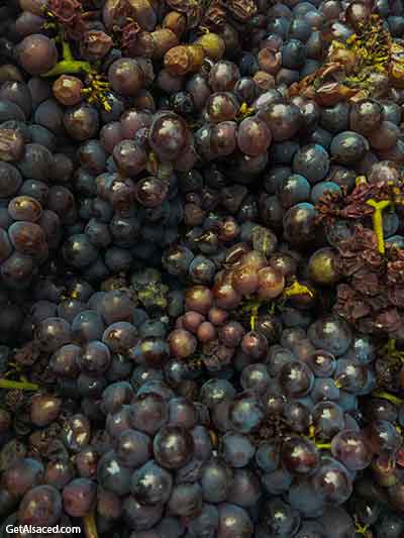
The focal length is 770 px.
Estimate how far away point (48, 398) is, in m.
0.261
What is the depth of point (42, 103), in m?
0.280
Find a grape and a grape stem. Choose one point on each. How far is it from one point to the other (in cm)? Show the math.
Grape: pixel (40, 507), depth ≈ 23.6 cm
Grape stem: pixel (379, 221), depth ≈ 25.5 cm
Difference across the image ≈ 13.9 cm
Depth difference = 25.5 - 23.6 = 1.9 cm
Total distance = √(difference across the image² + depth difference²) = √(13.9² + 1.9²) = 14.0 cm
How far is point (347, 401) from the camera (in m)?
0.257
